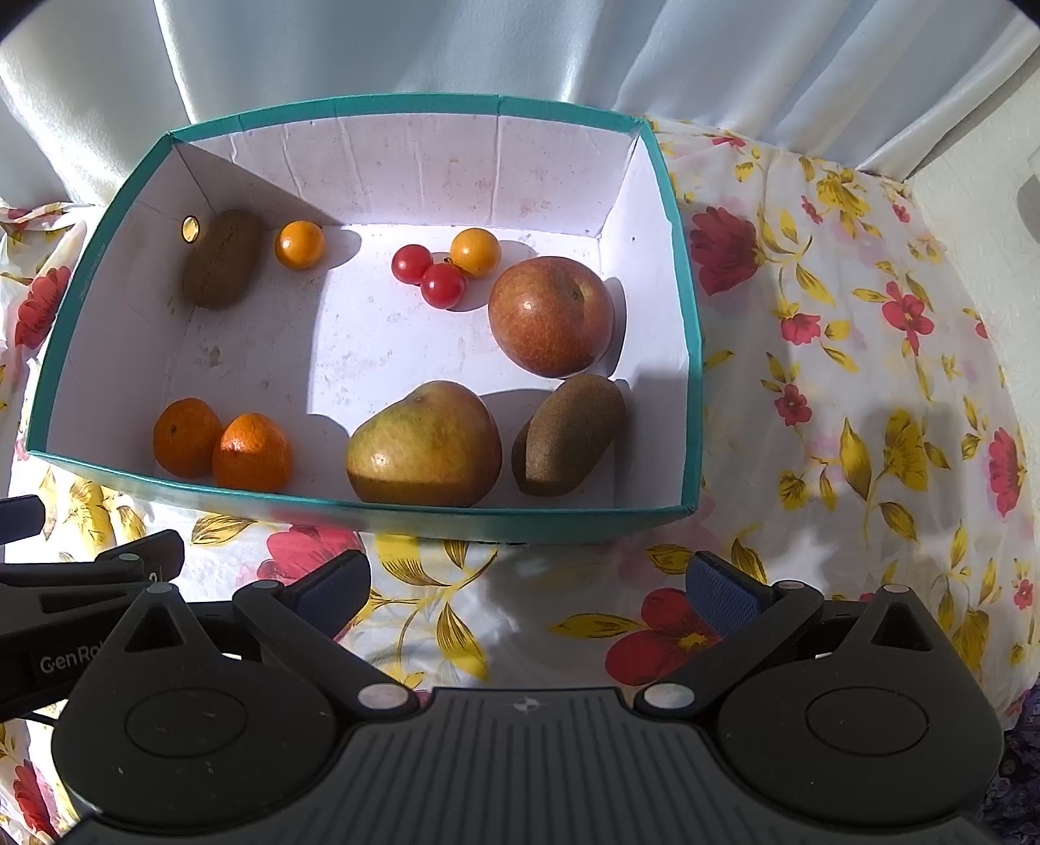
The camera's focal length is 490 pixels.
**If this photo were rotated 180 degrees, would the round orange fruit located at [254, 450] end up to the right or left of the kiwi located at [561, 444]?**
Right.

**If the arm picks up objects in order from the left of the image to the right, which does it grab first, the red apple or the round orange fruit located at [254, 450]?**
The round orange fruit.

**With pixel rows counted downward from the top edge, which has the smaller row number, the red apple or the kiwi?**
The red apple.

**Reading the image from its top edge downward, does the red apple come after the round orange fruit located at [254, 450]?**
No.

